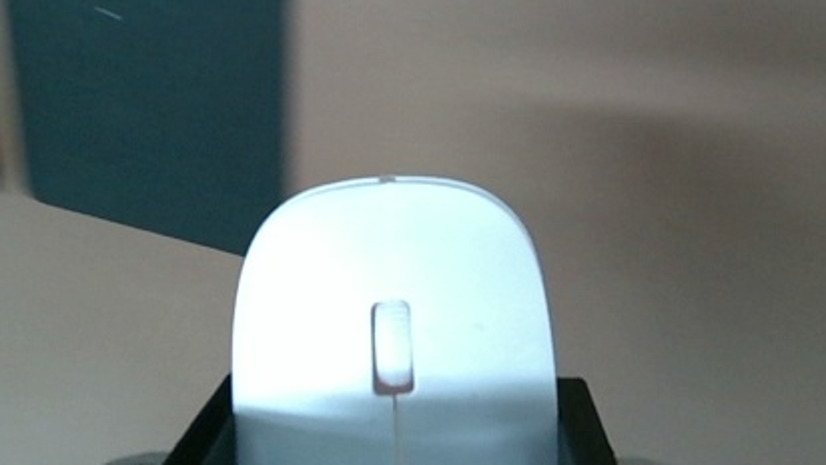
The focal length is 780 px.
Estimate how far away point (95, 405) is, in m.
0.47
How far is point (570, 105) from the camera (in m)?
0.31
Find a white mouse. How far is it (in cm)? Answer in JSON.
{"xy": [395, 409], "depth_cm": 13.8}
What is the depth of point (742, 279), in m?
0.31
